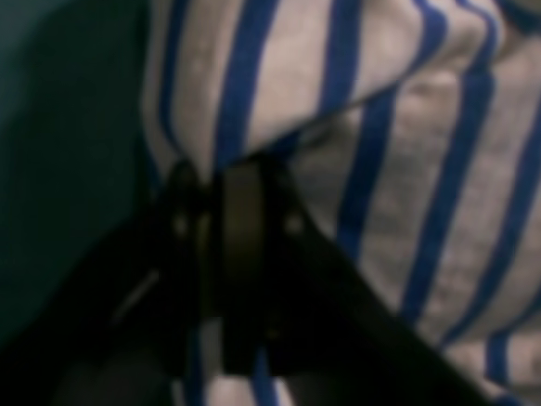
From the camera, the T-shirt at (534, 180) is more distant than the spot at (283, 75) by 3.1cm.
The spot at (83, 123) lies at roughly 15.2cm from the camera.
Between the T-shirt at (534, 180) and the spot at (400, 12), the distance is 6.2cm.
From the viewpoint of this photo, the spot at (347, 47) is 12.8cm away.
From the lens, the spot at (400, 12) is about 13.3cm away.
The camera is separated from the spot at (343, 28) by 12.7cm.
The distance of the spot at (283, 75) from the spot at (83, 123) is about 6.8cm.
